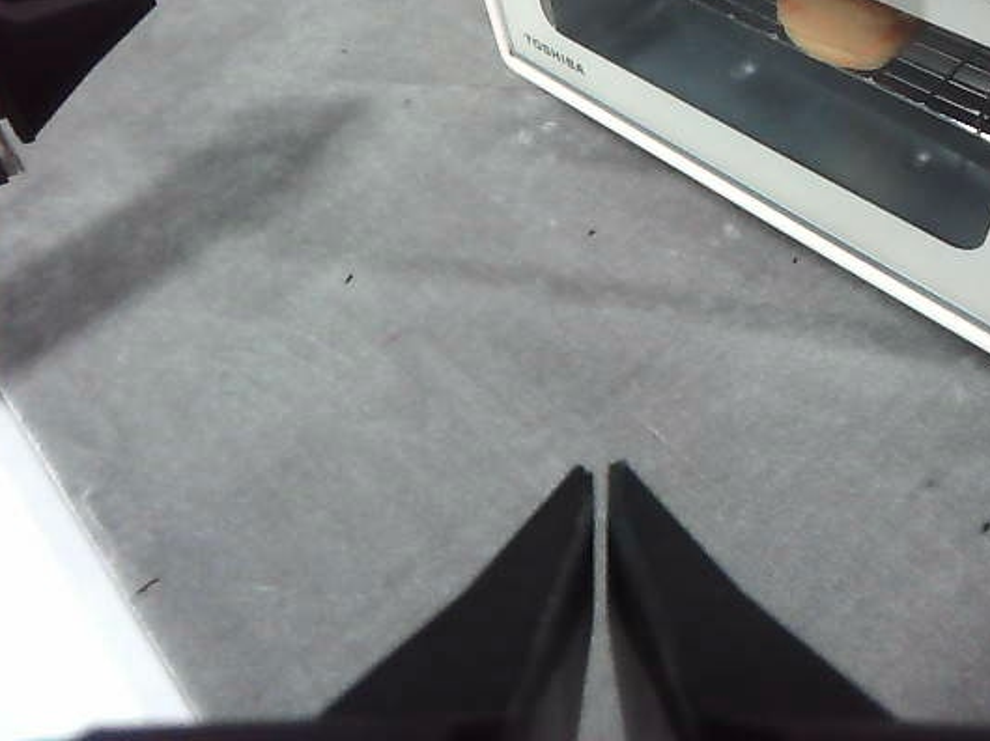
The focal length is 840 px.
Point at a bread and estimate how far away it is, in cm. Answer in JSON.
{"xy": [839, 27], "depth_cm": 29.7}
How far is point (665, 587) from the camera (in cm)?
8.6
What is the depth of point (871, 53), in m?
0.298
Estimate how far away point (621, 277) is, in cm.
40.0
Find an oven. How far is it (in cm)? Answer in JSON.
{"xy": [964, 144], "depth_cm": 38.6}
